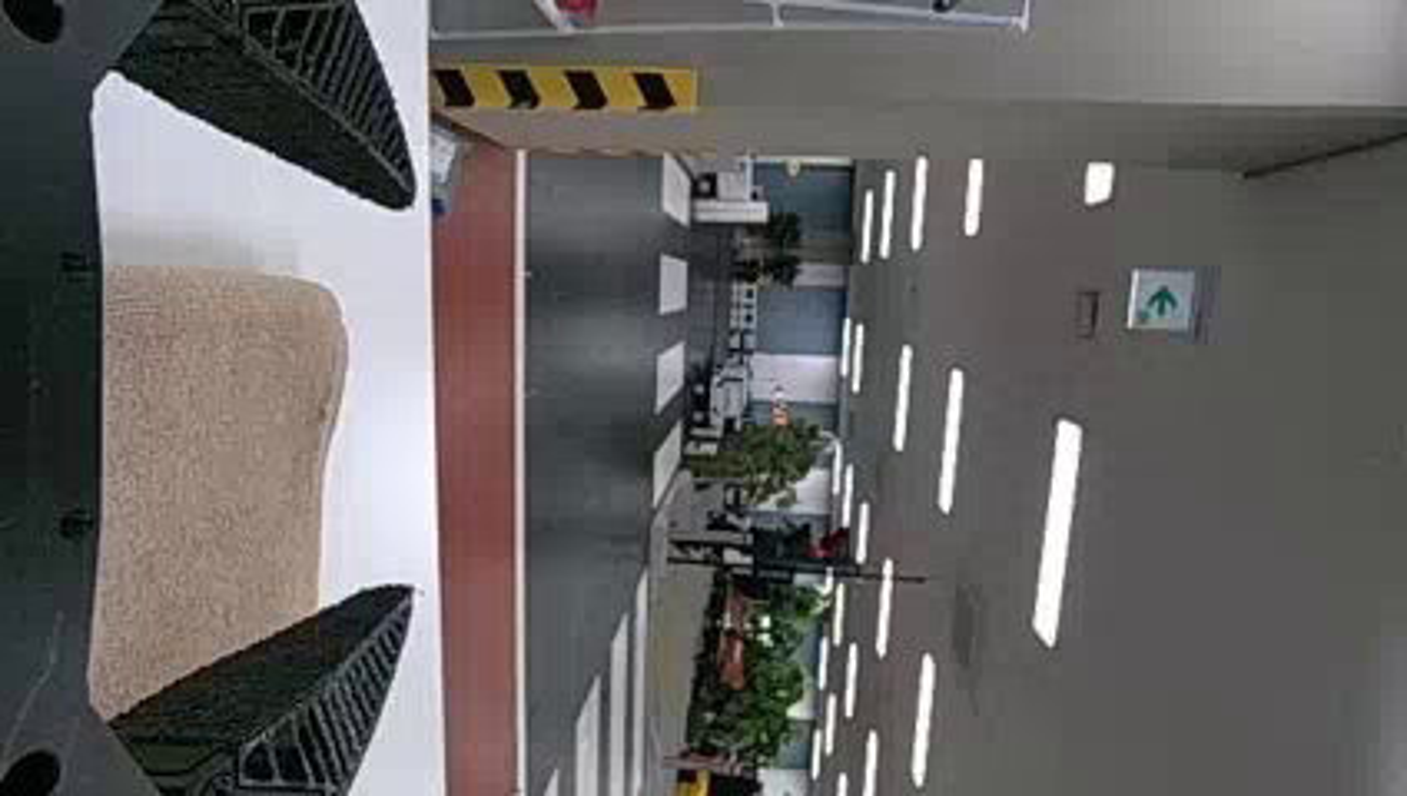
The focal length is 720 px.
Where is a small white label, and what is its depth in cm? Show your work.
Pixel: (1166, 290)
Edge pixels: (1133, 300), (1192, 300)
Size in pixels = 1192 - 1133 = 59 px
Real size ~ 22.3 cm
Depth = focal length * real size / size in pixels = 720 * 22.3 / 59 = 272.1 cm
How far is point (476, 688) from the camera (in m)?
2.94
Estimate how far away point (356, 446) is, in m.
0.41
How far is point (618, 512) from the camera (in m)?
5.35
